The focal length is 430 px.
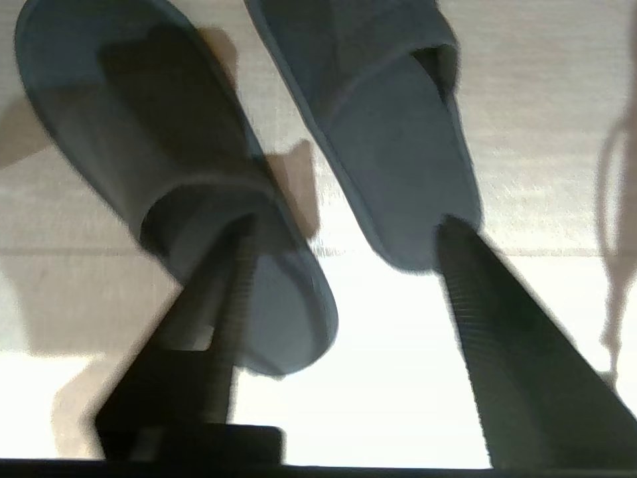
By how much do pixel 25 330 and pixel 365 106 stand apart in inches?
10.86

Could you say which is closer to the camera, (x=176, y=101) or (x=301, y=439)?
(x=176, y=101)

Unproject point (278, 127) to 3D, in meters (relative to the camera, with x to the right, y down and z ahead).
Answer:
(-0.026, -0.074, 0.286)

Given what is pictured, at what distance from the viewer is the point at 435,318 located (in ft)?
1.041

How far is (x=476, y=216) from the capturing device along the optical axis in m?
0.302

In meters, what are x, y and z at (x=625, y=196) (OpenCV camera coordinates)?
(0.223, -0.031, 0.315)

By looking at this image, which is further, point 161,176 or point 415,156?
point 415,156

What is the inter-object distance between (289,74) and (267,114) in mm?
29

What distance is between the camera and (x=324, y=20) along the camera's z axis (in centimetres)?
24.4

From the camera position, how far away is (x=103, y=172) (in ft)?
0.847

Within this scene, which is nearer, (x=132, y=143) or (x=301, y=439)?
(x=132, y=143)

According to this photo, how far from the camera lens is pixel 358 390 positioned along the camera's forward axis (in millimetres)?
321

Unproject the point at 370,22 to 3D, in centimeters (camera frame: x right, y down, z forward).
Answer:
(2.8, -11.6, 23.3)

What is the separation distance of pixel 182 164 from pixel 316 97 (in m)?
0.093

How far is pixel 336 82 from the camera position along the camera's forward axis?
0.835 feet

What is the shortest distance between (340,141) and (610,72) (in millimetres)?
194

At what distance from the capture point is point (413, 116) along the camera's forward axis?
28.0 cm

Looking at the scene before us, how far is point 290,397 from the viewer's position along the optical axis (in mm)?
318

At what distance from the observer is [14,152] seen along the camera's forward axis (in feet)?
0.900

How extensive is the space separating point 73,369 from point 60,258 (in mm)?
80
